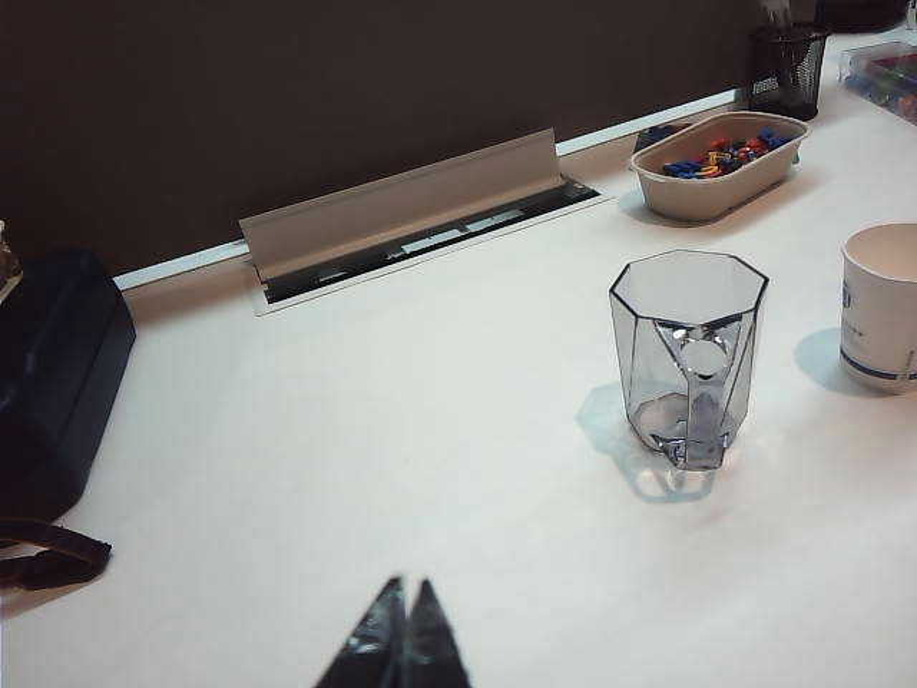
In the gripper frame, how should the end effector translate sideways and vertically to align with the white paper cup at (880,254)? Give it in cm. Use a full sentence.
Aligning the claw with the white paper cup at (880,254) in the tool frame takes 26.1 centimetres right and 6.8 centimetres down.
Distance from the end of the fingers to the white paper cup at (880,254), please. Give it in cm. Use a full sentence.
The white paper cup sits 42.0 centimetres from the gripper's fingertips.
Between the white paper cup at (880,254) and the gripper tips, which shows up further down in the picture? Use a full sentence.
The gripper tips are further down in the picture.
